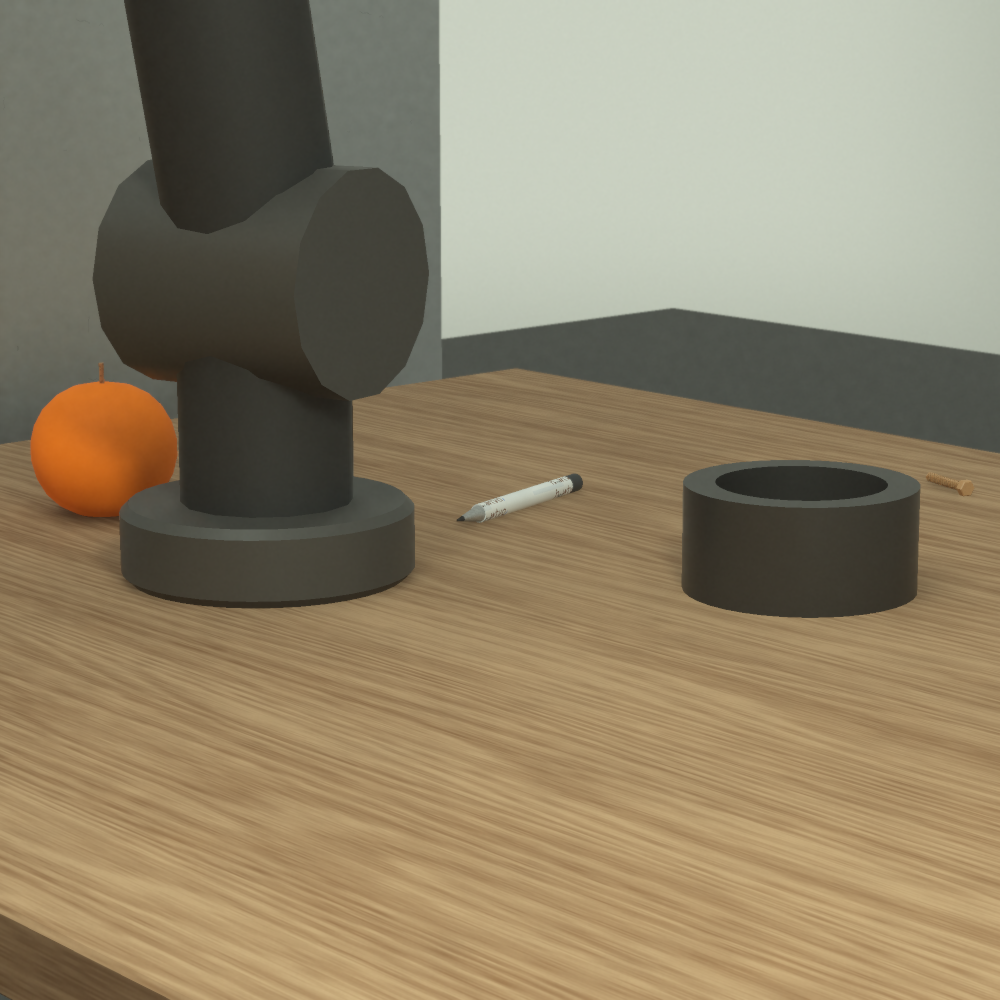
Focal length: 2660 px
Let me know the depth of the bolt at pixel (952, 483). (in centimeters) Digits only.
138.5

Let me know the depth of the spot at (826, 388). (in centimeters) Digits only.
636.7

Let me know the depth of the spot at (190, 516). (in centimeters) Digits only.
117.2

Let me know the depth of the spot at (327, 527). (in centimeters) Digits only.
115.3

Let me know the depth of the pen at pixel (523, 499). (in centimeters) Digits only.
134.2

